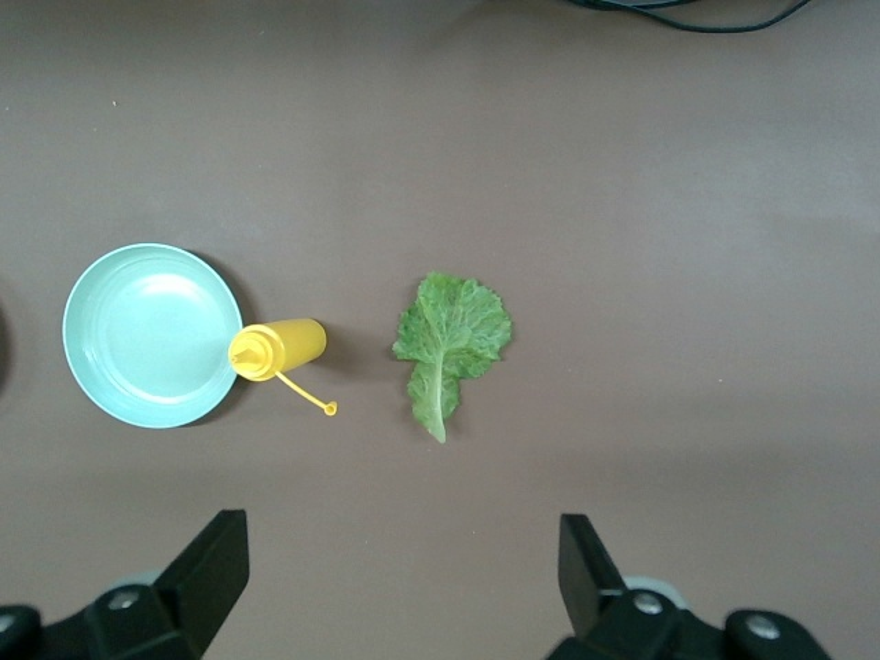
sideways alignment to the yellow squeeze bottle at <264, 349>: Left: 13 cm.
Camera frame vertical offset sign from the tool axis for the yellow squeeze bottle at <264, 349>: Up.
the leaf at <454, 330> gripper-relative location: Right: 3 cm / up: 2 cm / forward: 39 cm.
tool tip to the yellow squeeze bottle at <264, 349> along axis: 27 cm.
